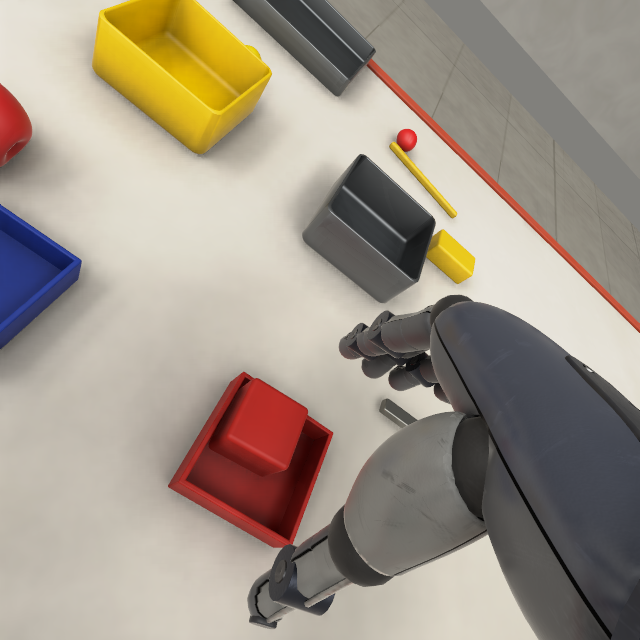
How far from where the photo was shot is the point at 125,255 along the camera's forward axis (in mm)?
266

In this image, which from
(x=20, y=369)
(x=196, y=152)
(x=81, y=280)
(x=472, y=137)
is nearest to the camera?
(x=20, y=369)

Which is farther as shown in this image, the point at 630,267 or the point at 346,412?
the point at 630,267

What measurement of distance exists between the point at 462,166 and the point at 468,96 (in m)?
2.997

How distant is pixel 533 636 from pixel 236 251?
0.371 meters

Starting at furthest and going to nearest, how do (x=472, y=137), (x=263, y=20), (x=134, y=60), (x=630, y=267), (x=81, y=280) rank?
(x=630, y=267), (x=472, y=137), (x=263, y=20), (x=134, y=60), (x=81, y=280)

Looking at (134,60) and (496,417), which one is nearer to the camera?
(496,417)

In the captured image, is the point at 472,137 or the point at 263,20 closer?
the point at 263,20

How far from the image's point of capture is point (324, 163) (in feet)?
1.387

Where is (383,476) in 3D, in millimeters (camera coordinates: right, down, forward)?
(15, 38, 100)

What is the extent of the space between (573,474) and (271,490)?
209 mm

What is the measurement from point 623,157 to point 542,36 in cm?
180.6

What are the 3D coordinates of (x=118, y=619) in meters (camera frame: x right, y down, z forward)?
(-0.093, 0.138, 0.191)

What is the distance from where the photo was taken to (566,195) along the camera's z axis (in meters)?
3.370

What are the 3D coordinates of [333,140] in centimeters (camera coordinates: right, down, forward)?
(1.5, -19.4, 44.9)

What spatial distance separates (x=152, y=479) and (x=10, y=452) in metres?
0.066

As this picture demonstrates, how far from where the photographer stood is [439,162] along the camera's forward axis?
56.7 cm

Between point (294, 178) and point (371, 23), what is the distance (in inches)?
113.98

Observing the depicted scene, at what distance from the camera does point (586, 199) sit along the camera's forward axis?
363.0 cm

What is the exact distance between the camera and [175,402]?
9.63 inches

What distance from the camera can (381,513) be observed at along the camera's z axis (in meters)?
0.100

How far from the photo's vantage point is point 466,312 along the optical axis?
0.406ft

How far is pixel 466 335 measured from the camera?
114 mm
